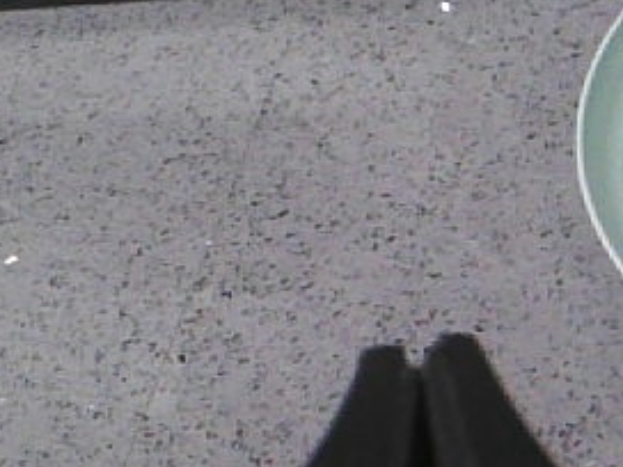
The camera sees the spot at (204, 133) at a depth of 16.8 inches.
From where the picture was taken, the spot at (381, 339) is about 13.5 inches away.
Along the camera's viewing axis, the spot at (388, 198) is 14.8 inches out.
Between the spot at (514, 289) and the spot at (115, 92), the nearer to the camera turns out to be the spot at (514, 289).
